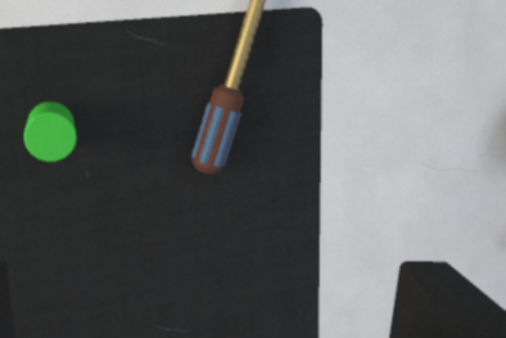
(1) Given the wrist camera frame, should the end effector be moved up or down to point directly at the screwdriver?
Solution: up
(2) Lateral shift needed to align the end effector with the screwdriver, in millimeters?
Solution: right: 13
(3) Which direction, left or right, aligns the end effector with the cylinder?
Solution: left
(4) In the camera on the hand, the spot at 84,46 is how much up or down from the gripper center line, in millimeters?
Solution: up: 41
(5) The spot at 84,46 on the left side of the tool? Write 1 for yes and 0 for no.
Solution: 1
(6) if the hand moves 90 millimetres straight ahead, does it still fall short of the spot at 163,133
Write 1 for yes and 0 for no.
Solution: 1
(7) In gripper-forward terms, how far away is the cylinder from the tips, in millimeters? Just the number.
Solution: 105
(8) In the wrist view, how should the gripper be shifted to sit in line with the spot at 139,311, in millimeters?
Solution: left: 31, then down: 96
